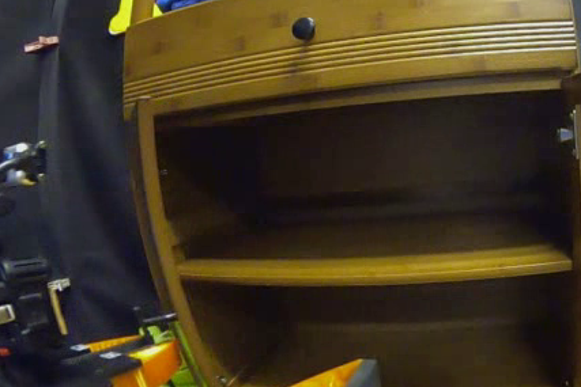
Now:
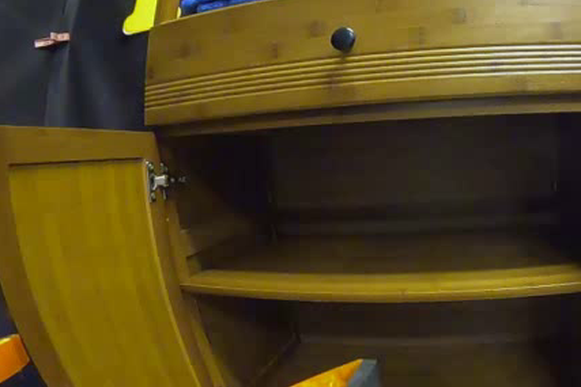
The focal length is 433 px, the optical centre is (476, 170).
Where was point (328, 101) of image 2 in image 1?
[293, 89]
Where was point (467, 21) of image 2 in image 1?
[425, 4]
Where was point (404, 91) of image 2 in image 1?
[365, 76]
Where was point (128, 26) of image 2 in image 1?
[113, 26]
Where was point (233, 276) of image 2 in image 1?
[217, 264]
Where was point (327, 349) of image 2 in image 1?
[317, 338]
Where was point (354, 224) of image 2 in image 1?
[338, 211]
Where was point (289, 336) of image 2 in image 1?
[280, 325]
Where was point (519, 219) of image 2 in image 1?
[501, 202]
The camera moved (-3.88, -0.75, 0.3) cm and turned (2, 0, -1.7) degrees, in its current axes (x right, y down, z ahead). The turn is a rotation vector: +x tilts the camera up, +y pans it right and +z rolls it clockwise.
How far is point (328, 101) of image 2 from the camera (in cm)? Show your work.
Same point in image 1: (293, 89)
Lens distortion: too large to triangulate
Estimated depth ≈ 42.2 cm
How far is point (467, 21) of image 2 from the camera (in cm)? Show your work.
Same point in image 1: (425, 4)
Lens distortion: too large to triangulate
Estimated depth ≈ 42.5 cm
